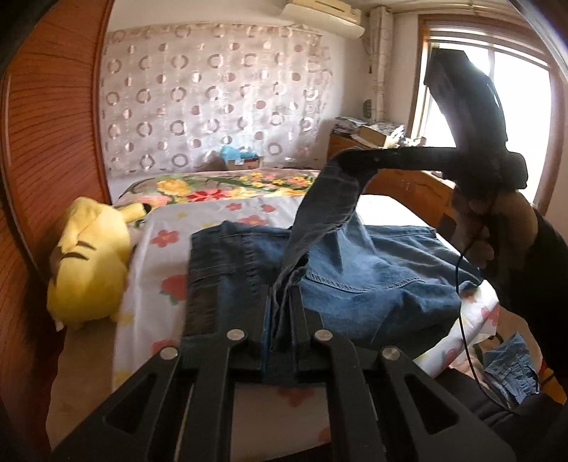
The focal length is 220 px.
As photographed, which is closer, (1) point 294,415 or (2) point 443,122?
(1) point 294,415

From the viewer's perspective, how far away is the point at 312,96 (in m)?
1.864

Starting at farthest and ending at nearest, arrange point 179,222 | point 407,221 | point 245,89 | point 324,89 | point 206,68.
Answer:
point 324,89
point 245,89
point 206,68
point 407,221
point 179,222

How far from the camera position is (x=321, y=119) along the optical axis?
205.2 cm

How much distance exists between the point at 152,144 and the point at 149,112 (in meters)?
0.306

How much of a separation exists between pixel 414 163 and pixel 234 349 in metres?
0.154

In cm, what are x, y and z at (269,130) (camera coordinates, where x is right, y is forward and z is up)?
(-12.1, 197.1, 102.6)

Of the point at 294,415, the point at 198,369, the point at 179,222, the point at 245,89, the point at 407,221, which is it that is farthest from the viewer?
the point at 245,89

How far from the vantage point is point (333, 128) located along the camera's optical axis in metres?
2.178

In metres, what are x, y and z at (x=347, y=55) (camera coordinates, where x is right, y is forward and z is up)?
(0.713, 1.697, 1.960)

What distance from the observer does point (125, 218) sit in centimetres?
57.7

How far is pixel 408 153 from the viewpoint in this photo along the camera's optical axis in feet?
0.417

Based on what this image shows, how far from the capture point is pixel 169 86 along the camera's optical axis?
4.491 feet

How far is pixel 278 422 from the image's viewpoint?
0.468 feet

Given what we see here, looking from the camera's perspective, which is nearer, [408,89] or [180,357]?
[180,357]

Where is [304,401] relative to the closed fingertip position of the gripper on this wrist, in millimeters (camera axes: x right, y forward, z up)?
(22, 33, -125)

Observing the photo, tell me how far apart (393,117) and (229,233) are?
2.280 m

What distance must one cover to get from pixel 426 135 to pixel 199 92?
217.5 centimetres

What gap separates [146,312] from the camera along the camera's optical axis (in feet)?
0.728

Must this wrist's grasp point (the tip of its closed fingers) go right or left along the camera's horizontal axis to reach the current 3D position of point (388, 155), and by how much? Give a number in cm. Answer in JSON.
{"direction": "right", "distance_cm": 8.3}

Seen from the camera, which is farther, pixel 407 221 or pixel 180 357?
pixel 407 221

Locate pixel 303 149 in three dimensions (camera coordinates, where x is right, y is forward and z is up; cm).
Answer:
(22.6, 216.4, 90.3)

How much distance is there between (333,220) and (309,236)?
0.027 m

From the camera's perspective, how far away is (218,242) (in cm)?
29.0

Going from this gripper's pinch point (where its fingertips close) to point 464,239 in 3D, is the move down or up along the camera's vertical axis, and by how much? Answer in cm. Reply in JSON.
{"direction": "up", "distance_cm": 3.0}

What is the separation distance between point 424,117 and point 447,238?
1.261 meters

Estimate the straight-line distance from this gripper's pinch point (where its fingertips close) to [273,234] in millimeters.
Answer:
191
